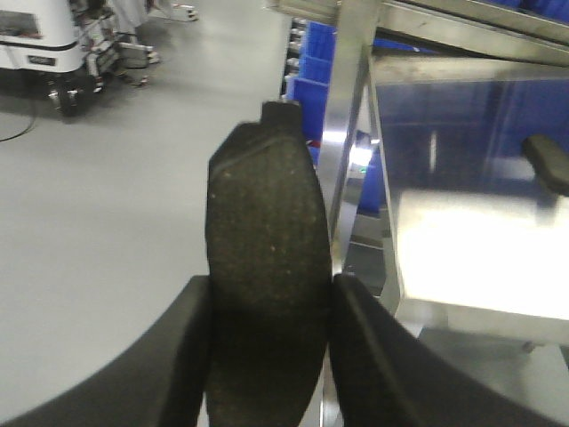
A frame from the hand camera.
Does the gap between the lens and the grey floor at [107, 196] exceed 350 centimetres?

No.

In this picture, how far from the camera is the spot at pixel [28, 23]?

About 173.2 centimetres.

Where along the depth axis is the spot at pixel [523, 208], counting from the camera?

Depth: 46.8 centimetres.

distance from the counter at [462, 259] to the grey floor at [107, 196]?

I get 142.4 centimetres.

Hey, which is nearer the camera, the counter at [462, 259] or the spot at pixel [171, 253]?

The counter at [462, 259] is closer.

